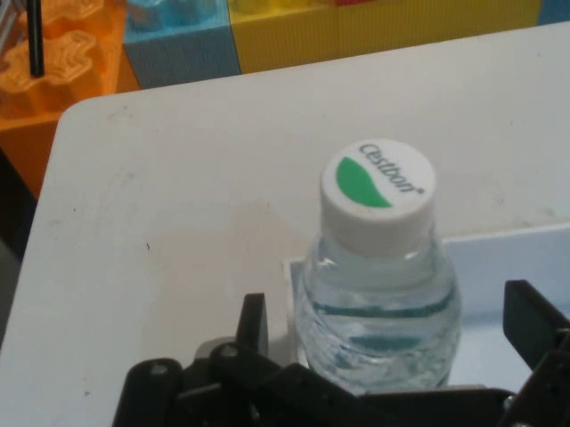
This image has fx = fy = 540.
How far does the spot at (49,60) lie from the point of view of this shot, in cm? Round it.
67 centimetres
Please report the distance between the lens and the spot at (531,294). Measure in cm. Round it.
16 centimetres
depth of the spot at (95,52)
Measure in cm. Round it.
70 centimetres
depth from camera for the spot at (87,109)
Measure in cm. Round it.
50 centimetres
